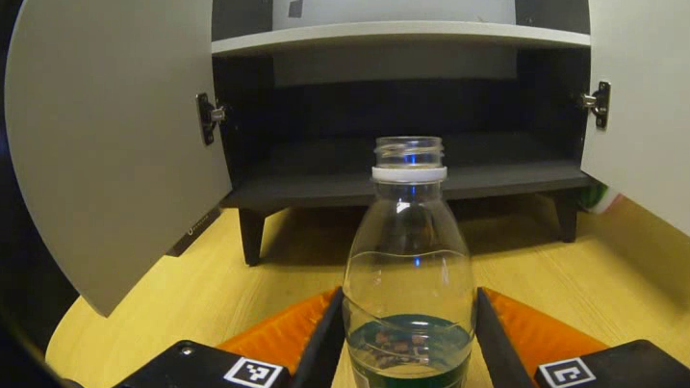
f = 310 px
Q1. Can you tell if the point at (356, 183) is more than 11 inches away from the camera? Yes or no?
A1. yes

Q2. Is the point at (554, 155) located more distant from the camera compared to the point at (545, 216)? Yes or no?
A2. no

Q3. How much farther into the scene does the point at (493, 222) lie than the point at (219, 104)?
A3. about 4.7 inches

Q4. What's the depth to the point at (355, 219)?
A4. about 20.1 inches

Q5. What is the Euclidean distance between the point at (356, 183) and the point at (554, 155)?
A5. about 11.3 inches

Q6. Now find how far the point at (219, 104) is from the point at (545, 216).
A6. about 20.2 inches

